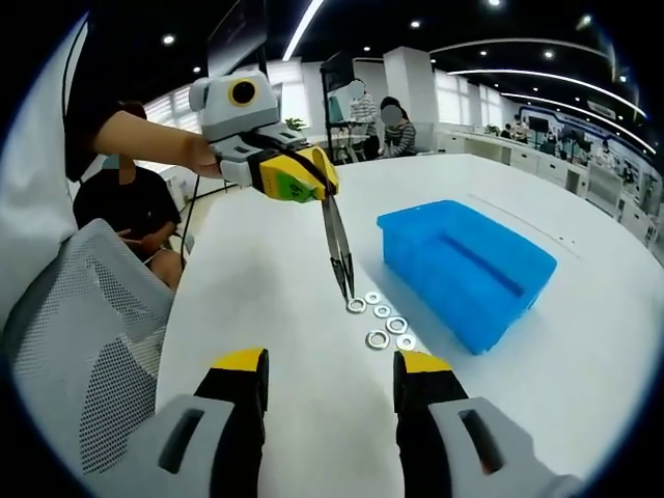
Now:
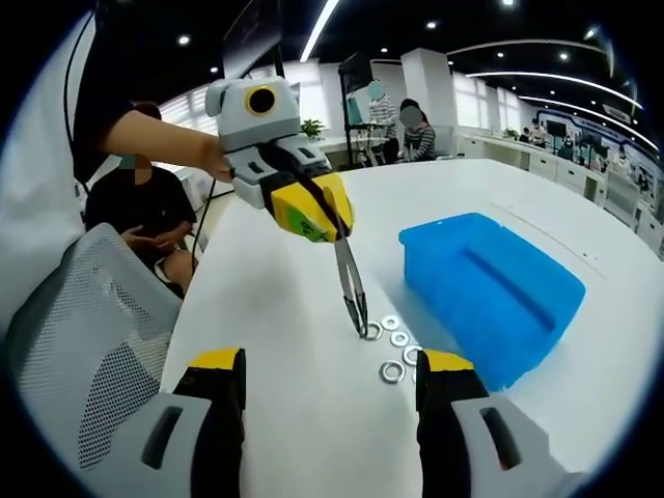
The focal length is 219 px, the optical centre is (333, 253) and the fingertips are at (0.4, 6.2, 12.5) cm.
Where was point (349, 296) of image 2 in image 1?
[336, 256]
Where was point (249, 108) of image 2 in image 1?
[232, 99]
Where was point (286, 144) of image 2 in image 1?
[268, 131]
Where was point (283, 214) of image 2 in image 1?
[272, 181]
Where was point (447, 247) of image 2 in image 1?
[424, 231]
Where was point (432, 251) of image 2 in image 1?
[409, 234]
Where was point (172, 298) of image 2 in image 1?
[166, 290]
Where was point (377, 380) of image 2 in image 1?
[363, 347]
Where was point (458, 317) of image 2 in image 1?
[435, 291]
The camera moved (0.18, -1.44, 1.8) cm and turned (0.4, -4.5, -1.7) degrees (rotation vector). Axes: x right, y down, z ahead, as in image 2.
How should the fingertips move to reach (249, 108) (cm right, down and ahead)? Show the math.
Same point in image 1: (232, 99)
Lens distortion: too large to triangulate
Depth by eye ≈ 14.4 cm
Right of the camera ≈ -7.0 cm
Down from the camera ≈ -12.1 cm
From the fingertips = (right, down, depth) − fingertips = (-7.0, -12.1, 14.4) − (0.4, 6.2, 12.5) = (-7.4, -18.3, 1.9) cm
Between the fingers? no
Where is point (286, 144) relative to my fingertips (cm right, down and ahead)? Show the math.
Same point in image 1: (268, 131)
Lens distortion: too large to triangulate
Depth by eye ≈ 17.7 cm
Right of the camera ≈ -4.2 cm
Down from the camera ≈ -9.8 cm
From the fingertips = (right, down, depth) − fingertips = (-4.2, -9.8, 17.7) − (0.4, 6.2, 12.5) = (-4.6, -16.0, 5.2) cm
Between the fingers? no
